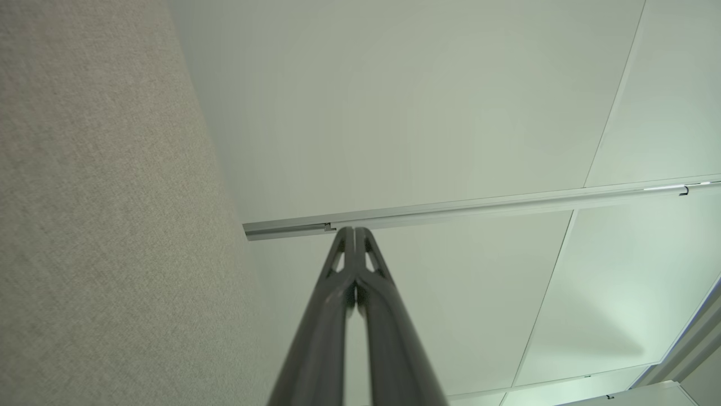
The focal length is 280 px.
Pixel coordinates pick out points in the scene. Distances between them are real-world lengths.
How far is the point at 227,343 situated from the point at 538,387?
70.73 inches

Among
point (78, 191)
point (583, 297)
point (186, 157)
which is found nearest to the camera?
point (78, 191)

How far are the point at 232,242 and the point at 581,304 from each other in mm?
1371

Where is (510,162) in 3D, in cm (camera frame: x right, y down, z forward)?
(41.7, -14.2, 77.2)

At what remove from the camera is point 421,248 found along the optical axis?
899 millimetres

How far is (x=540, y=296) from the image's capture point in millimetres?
1079

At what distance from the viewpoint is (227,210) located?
0.398 metres

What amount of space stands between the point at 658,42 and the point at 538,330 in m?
1.097

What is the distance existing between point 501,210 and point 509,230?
0.093m

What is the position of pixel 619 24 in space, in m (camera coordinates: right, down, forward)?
(0.601, -0.440, 0.607)

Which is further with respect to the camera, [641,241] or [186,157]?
[641,241]

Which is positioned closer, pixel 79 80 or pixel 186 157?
pixel 79 80

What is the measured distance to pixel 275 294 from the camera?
0.931 meters

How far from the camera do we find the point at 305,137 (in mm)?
683

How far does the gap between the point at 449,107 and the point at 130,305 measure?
0.701 m

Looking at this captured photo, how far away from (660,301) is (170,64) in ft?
6.220

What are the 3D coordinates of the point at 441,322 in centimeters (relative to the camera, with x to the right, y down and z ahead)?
(31.7, 43.7, 109.3)

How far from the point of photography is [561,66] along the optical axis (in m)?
0.651

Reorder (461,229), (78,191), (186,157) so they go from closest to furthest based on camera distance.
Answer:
1. (78,191)
2. (186,157)
3. (461,229)

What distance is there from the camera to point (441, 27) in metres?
0.590

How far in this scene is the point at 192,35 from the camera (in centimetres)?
55.0

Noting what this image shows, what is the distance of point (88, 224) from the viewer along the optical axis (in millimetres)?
166

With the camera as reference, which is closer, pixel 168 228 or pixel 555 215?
pixel 168 228
